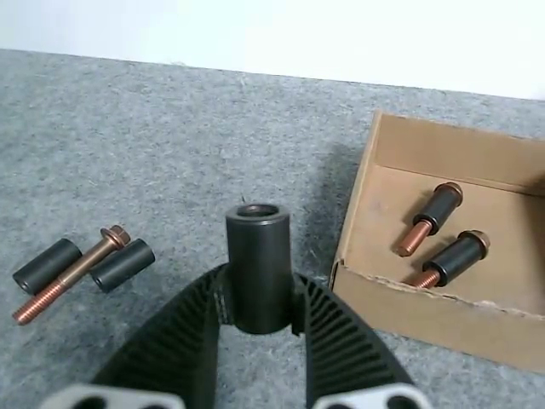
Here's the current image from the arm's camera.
<question>What distance separates the surface at <415, 295> from the camera?</question>
<answer>Its depth is about 18.1 centimetres.</answer>
<question>Going by depth from the camera, is the surface at <464, 77> the nearer one relative to the surface at <5, 262>? Return a boolean.</question>
<answer>False</answer>
<question>How much further away from here is the surface at <97, 124> than the surface at <175, 343>?</question>
<answer>Around 26.8 centimetres, I think.</answer>
<question>In this picture, how far from the camera is the surface at <247, 135>?</question>
<answer>It's roughly 34.9 centimetres from the lens.</answer>
<question>How far into the scene is the surface at <412, 297>, counting from the camera?</question>
<answer>Close to 18.3 centimetres.</answer>
<question>Using depth, how far is the surface at <247, 135> from the surface at <5, 262>?</question>
<answer>20.4 centimetres</answer>
<question>Find the distance between the surface at <175, 343> and the surface at <97, 124>.</question>
<answer>~32.3 centimetres</answer>
